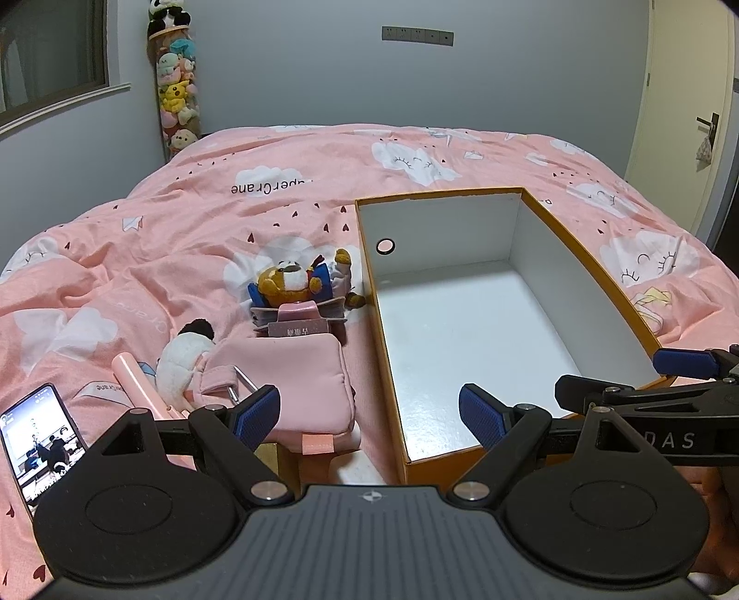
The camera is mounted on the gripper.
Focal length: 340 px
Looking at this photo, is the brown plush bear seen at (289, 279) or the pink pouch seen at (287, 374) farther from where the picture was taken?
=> Farther: the brown plush bear
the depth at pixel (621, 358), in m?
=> Its depth is about 0.246m.
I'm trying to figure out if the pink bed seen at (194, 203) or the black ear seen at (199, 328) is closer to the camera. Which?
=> It's the black ear.
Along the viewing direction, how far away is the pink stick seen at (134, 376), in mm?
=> Looks like 270mm.
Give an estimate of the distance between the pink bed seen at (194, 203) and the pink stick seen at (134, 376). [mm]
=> It's about 442mm.
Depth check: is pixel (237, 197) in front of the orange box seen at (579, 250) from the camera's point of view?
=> no
